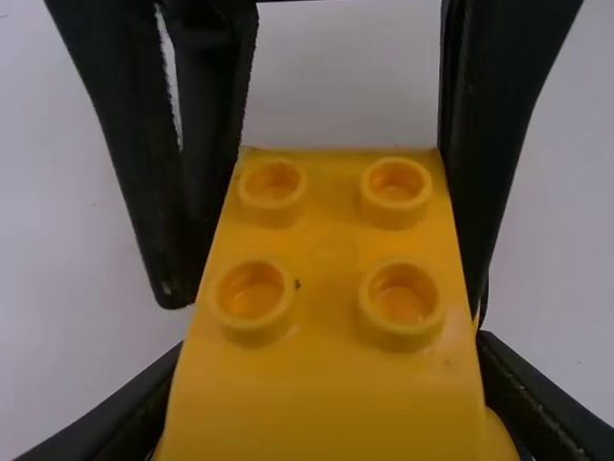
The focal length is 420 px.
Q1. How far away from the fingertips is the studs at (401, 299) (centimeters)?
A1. 3.8

